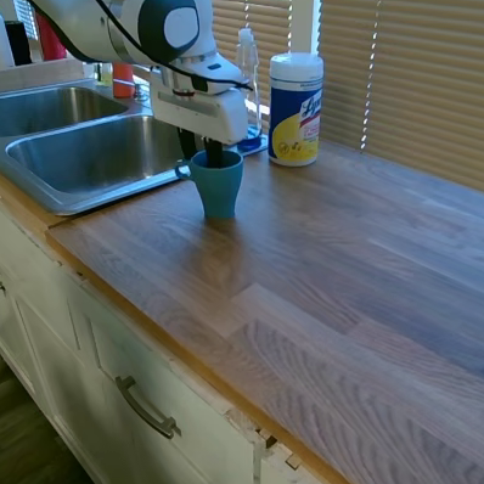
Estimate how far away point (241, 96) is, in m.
0.69
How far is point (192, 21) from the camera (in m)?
0.61
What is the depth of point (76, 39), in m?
0.61
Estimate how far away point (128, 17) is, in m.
0.56
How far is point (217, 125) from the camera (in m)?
0.71
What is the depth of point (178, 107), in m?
0.76
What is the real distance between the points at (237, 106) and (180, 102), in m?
0.12
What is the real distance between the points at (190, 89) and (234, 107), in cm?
6.9
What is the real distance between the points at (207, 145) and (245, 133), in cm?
8.0
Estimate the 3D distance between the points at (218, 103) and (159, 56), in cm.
11.1
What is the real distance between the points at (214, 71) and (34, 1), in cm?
23.5
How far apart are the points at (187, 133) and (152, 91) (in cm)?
8.8
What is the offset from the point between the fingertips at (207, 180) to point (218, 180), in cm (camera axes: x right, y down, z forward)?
2.1, 0.3, -2.8
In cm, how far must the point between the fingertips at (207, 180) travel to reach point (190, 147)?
6.3
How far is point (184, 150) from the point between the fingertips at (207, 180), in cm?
6.5
